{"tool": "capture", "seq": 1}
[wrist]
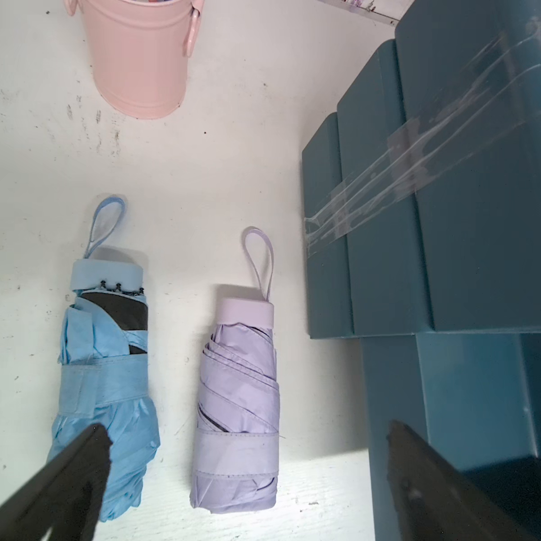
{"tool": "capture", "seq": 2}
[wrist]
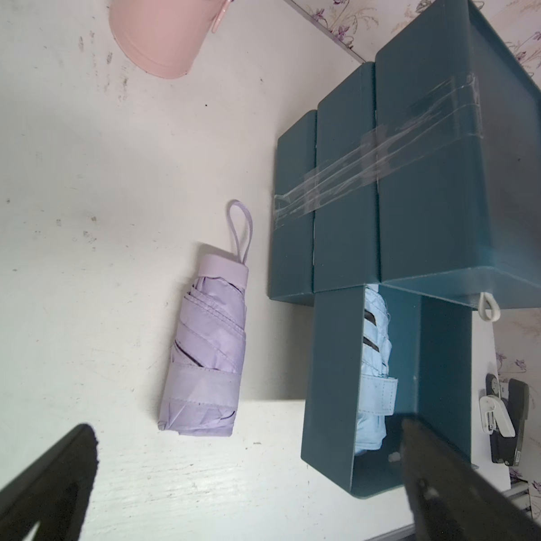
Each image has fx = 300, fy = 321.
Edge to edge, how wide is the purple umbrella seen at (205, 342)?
6.6 centimetres
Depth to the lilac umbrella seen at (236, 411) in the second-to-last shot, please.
24.8 centimetres
